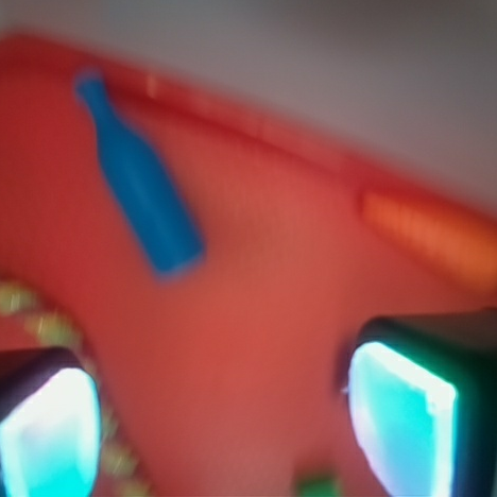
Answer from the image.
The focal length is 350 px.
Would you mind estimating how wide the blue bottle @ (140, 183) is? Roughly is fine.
A gripper closing on the blue bottle @ (140, 183) needs an opening of about 0.03 m.
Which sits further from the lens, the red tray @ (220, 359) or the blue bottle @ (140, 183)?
Measured from the camera, the farther of the blue bottle @ (140, 183) and the red tray @ (220, 359) is the red tray.
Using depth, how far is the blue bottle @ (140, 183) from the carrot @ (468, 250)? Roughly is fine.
A straight line from the blue bottle @ (140, 183) to the carrot @ (468, 250) would be 0.18 m long.
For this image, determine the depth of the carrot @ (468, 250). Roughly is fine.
In camera coordinates, the carrot @ (468, 250) has a depth of 0.19 m.
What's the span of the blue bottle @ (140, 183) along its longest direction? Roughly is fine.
Tip to tip, the blue bottle @ (140, 183) measures about 0.11 m.
